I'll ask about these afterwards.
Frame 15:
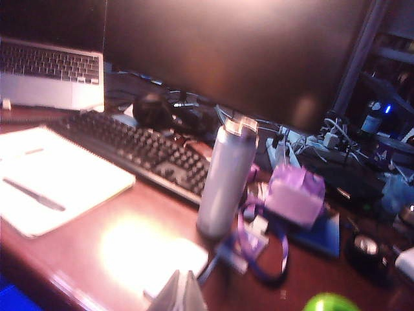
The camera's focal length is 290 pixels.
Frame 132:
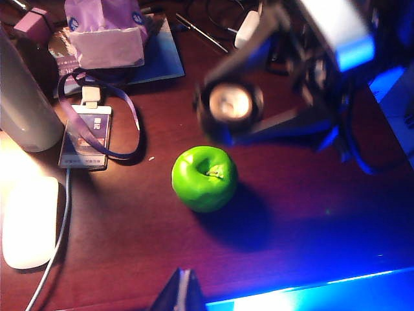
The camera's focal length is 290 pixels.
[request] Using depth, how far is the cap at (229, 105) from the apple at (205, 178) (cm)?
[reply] about 9.6 cm
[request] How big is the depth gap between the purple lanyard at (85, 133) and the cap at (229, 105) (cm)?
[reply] about 14.5 cm
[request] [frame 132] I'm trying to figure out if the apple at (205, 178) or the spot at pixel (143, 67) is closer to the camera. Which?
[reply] the apple at (205, 178)
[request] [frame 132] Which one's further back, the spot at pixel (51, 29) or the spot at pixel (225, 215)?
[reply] the spot at pixel (51, 29)
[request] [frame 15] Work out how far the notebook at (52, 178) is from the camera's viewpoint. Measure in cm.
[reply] about 55.0 cm
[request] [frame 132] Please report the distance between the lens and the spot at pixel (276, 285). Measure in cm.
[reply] about 34.8 cm
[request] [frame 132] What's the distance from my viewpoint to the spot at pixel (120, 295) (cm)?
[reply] about 33.2 cm
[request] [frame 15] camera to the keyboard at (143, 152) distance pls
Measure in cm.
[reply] about 67.6 cm
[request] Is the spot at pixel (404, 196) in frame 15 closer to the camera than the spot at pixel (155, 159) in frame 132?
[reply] no
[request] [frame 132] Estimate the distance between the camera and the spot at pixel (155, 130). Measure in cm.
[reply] about 44.5 cm
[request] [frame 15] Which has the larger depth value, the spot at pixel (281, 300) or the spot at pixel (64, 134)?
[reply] the spot at pixel (64, 134)
